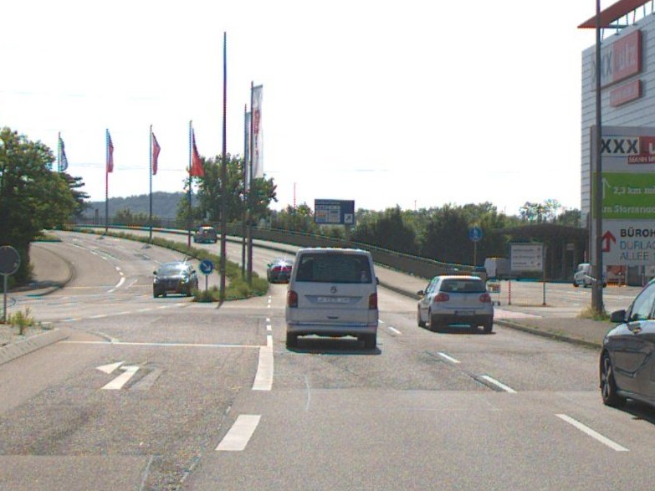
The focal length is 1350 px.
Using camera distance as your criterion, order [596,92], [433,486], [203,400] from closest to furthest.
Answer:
[433,486], [203,400], [596,92]

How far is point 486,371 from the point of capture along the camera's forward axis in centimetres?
2029

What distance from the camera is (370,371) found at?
65.5 ft

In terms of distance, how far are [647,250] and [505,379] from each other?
81.9 feet

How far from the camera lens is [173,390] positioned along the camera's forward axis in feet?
54.1

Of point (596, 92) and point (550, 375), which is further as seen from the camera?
point (596, 92)

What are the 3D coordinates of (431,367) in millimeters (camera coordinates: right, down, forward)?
(1623, 1815, 21016)

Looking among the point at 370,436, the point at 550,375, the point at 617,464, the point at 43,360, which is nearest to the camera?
the point at 617,464

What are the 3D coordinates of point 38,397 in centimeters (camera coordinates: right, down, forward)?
(-324, 164, 1541)

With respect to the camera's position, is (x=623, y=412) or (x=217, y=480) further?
(x=623, y=412)

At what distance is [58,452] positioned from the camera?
36.3 ft

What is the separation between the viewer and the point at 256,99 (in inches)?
3096

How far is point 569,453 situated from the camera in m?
11.2

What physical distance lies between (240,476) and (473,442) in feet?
9.02

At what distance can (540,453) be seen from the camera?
11.1 m

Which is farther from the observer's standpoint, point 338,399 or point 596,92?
point 596,92

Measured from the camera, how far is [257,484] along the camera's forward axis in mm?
9485

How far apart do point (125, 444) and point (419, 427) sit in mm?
2905

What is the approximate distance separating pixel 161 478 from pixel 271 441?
7.26 feet

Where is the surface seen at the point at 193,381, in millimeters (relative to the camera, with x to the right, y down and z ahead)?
(-1749, 1699, 17895)

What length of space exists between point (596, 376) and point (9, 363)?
8.70 metres

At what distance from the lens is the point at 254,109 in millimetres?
78765

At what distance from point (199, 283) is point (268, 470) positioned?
49.2m
